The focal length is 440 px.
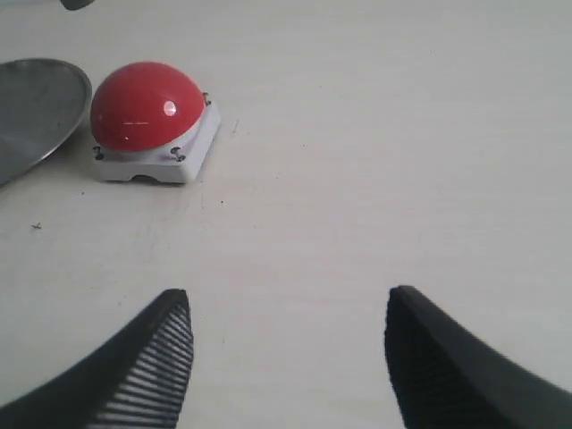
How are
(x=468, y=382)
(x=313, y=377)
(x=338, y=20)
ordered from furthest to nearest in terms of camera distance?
(x=338, y=20)
(x=313, y=377)
(x=468, y=382)

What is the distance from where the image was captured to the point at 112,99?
0.336 metres

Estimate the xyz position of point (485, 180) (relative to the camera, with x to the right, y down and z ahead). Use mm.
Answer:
(147, -13, 323)

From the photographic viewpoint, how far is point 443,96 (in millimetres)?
388

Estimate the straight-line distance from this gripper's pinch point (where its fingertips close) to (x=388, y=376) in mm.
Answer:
150

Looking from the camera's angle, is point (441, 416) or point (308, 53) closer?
point (441, 416)

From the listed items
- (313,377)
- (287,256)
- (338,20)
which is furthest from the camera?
(338,20)

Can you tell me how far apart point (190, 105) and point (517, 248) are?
25.5 centimetres

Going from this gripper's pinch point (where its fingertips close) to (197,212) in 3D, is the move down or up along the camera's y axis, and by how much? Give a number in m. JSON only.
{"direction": "up", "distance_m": 0.022}

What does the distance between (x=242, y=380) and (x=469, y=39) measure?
1.246 feet

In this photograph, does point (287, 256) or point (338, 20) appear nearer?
point (287, 256)

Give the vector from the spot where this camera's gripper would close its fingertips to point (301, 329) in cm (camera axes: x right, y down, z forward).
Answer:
(0.9, 4.6, 14.8)

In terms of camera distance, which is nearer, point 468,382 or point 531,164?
point 468,382

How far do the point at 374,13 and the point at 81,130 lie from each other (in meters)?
0.334

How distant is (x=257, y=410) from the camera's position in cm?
24.2

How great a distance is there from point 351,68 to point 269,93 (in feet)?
0.279

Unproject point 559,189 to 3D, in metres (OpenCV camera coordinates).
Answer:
(0.191, -0.006, 0.309)

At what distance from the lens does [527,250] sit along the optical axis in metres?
0.282

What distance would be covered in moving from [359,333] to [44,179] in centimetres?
30.1

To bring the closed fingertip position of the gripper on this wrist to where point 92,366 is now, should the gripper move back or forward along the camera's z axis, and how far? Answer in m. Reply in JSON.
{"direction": "back", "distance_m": 0.041}

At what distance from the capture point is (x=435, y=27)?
1.508 feet

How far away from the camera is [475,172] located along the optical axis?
0.329 m

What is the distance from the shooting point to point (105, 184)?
374mm

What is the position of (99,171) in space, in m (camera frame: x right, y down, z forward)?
(-0.153, -0.022, 0.368)

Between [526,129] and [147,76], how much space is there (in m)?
0.298

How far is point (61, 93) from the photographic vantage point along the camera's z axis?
1.519 feet

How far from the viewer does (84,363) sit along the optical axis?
3.20 inches
